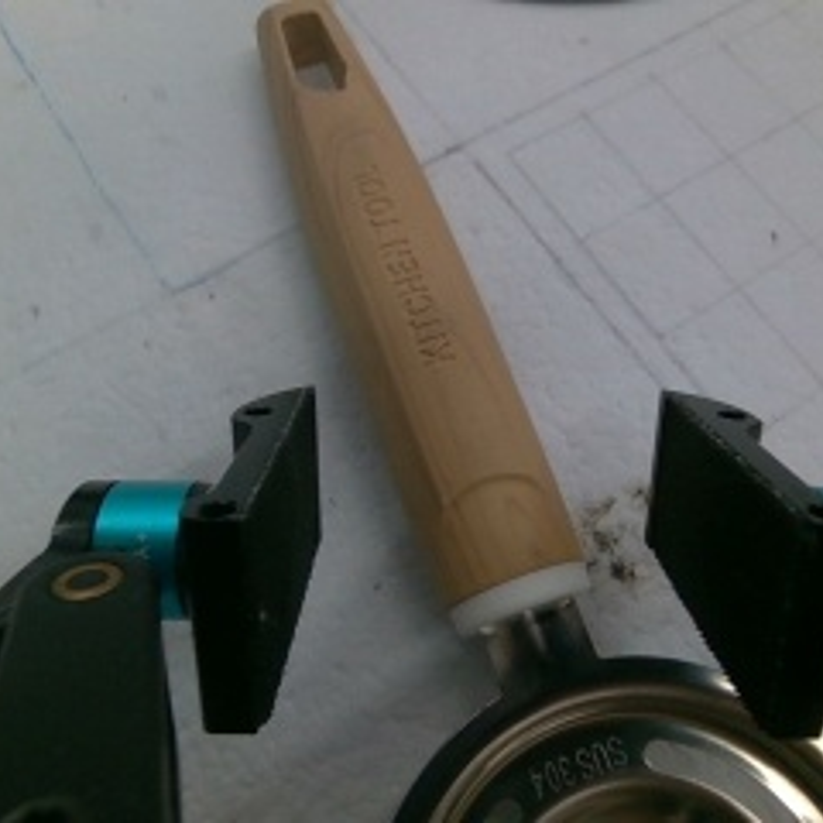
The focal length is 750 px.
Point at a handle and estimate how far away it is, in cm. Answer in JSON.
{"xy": [409, 327], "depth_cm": 11.1}
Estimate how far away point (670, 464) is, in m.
0.094
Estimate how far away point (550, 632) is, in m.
0.099
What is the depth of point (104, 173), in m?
0.139
